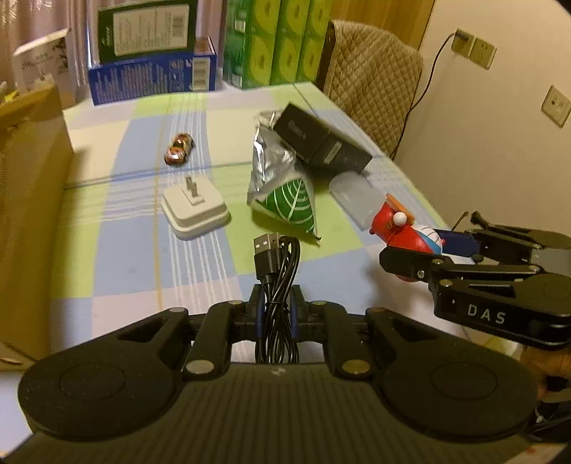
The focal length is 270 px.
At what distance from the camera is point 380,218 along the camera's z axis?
196mm

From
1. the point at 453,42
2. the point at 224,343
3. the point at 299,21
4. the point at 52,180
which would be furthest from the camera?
the point at 453,42

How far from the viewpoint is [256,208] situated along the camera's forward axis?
27.4 cm

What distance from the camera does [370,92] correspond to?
2.534 feet

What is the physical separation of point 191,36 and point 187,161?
29.2cm

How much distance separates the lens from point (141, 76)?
431mm

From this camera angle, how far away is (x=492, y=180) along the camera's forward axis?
2.029ft

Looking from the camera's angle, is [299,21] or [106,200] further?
[299,21]

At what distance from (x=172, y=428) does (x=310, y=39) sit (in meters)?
0.718

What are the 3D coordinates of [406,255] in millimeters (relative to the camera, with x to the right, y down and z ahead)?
(83, 19, 159)

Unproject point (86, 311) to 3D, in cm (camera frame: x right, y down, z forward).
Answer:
(-17.8, 8.0, 19.0)

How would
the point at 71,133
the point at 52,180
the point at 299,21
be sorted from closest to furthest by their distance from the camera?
the point at 52,180 < the point at 71,133 < the point at 299,21

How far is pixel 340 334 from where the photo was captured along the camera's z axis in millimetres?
76

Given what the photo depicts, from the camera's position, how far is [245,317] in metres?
0.099

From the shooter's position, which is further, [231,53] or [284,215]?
[231,53]

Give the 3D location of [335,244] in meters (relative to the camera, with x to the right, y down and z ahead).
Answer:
(0.064, 0.021, 0.294)

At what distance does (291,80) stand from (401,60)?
44.5cm

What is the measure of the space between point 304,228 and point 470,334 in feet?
0.774

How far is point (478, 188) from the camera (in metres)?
0.677

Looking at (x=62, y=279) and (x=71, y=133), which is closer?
(x=62, y=279)

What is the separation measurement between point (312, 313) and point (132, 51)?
0.563 meters

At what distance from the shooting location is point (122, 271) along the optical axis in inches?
8.95
